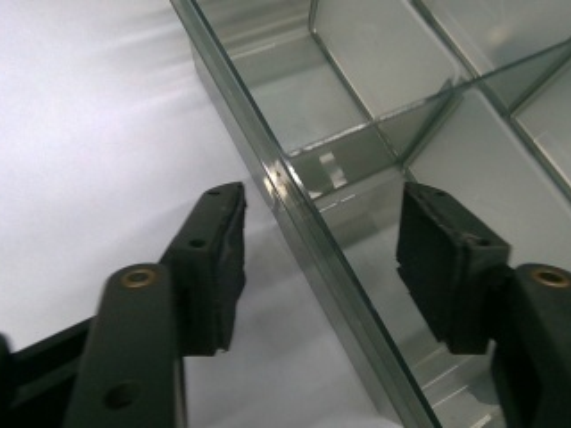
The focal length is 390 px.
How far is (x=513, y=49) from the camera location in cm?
12.6

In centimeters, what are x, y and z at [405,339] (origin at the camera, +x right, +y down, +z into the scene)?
(3.4, 3.6, 10.9)

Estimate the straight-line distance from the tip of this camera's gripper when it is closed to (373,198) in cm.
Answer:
2.1

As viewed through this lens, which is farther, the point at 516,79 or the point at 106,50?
the point at 106,50

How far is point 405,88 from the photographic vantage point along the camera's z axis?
0.110m

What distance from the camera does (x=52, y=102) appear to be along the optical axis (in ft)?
0.420

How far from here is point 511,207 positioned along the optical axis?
0.301ft

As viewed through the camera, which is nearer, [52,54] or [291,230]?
[291,230]

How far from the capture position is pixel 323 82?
5.47 inches

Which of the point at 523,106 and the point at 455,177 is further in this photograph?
the point at 523,106

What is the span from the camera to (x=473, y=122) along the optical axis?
0.302 ft

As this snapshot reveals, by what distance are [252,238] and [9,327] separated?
0.068 metres

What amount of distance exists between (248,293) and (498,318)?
0.065 m

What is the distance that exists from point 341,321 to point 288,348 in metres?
0.017

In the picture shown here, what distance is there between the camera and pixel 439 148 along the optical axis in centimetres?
10.7

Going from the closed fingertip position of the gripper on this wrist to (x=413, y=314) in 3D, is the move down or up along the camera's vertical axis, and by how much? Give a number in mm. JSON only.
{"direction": "down", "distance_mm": 23}

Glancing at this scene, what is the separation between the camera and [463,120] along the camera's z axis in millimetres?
95

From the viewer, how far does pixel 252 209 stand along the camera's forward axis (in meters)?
0.121

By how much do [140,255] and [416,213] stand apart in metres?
0.077

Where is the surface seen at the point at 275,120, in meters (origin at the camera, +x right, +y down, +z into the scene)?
(-0.003, -0.032, 0.132)

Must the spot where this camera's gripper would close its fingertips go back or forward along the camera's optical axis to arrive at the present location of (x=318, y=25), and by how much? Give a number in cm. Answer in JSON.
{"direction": "forward", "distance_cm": 2.7}

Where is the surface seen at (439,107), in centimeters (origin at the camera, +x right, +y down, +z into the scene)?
(3.8, -2.6, 9.4)

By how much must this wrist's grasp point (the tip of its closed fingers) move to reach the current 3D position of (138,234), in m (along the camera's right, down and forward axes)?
(-0.057, 0.000, 0.003)

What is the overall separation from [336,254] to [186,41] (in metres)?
0.110
